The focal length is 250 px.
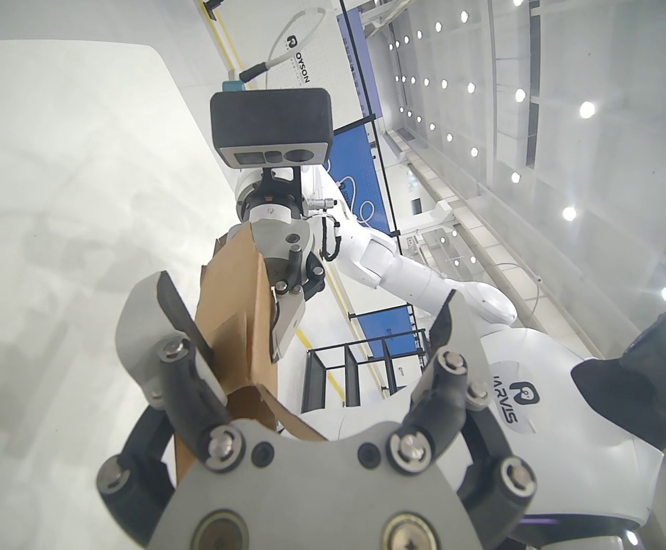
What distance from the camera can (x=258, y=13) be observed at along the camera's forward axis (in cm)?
204.0

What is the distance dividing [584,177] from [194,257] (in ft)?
15.88

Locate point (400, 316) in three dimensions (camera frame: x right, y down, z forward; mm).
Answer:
(1283, 575, 3854)

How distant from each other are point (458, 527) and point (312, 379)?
2.31 m

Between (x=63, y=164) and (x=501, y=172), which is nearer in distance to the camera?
(x=63, y=164)

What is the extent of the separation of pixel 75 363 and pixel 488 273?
6106 mm

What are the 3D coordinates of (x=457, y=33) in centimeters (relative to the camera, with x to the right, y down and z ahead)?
(255.5, -449.3, 418.0)

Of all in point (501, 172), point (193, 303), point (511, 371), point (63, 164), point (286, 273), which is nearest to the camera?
point (286, 273)

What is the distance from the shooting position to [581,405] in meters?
0.29

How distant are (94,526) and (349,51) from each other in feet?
10.01

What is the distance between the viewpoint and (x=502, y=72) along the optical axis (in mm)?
3693

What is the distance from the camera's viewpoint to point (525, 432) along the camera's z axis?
28.7 cm

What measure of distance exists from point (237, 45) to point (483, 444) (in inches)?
126.39

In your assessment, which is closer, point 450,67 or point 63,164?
point 63,164

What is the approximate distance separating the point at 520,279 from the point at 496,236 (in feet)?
3.42

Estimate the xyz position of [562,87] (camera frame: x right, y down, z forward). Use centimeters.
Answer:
(325.0, -254.7, 294.7)

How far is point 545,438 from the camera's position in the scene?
276mm

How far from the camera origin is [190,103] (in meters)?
1.54

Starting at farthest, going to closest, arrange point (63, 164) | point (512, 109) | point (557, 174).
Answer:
point (512, 109) → point (557, 174) → point (63, 164)

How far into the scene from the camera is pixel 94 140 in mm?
311

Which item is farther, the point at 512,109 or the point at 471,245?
the point at 471,245

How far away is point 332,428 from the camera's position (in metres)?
0.51

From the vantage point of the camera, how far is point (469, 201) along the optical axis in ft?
17.85
